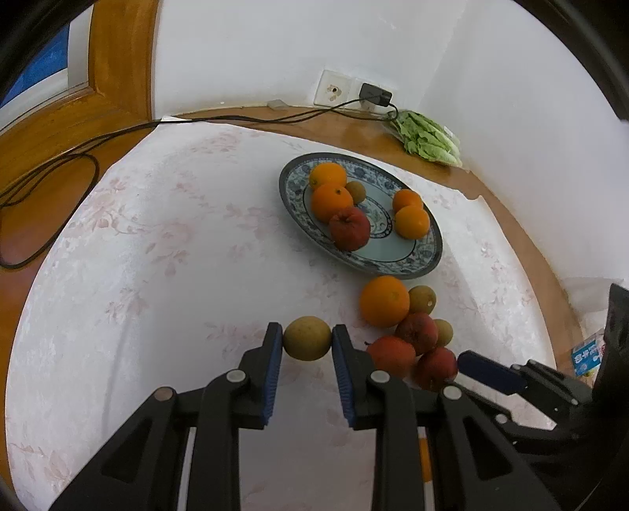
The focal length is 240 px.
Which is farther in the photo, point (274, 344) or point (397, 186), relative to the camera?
point (397, 186)

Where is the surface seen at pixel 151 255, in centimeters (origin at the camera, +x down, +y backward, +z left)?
(-0.9, -14.8, 11.0)

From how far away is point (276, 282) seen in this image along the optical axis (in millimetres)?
166

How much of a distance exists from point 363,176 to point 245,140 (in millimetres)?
157

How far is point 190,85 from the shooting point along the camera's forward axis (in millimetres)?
272

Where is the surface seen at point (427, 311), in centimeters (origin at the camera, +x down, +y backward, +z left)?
(3.2, -16.3, -9.2)

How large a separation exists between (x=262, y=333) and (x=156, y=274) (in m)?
0.083

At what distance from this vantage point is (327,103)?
44.6 centimetres

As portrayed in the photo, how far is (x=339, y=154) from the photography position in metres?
0.265

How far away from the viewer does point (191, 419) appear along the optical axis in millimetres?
64

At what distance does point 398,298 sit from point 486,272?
205 millimetres

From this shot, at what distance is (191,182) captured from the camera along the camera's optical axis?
7.93 inches

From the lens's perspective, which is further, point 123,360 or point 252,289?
point 252,289

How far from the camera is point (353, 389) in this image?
2.90 inches

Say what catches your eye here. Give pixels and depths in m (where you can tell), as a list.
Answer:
- blue patterned plate (393,272)
- blue packet (586,355)
- round yellow-green fruit (308,341): 0.112 m

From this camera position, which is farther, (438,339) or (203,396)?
(438,339)

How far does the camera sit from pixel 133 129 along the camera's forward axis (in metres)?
0.250

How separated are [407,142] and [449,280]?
1.167ft
